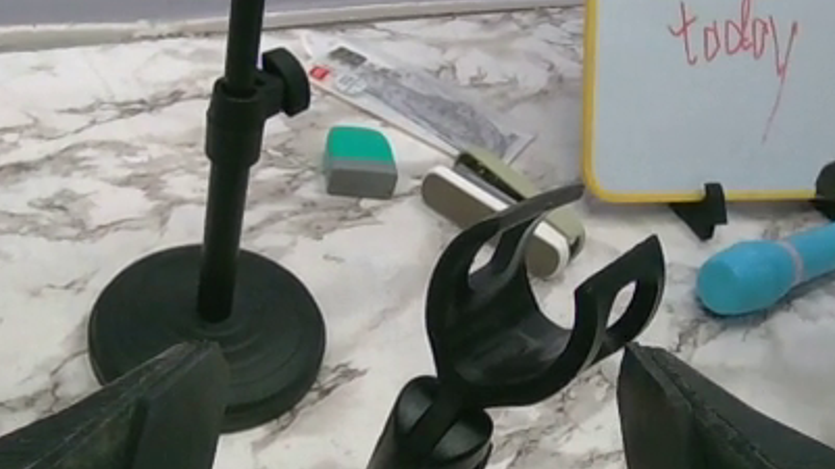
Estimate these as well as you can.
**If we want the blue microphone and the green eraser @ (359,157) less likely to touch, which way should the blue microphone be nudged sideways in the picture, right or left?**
right

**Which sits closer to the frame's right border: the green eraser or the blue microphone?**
the blue microphone

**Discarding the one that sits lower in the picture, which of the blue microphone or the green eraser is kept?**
the green eraser

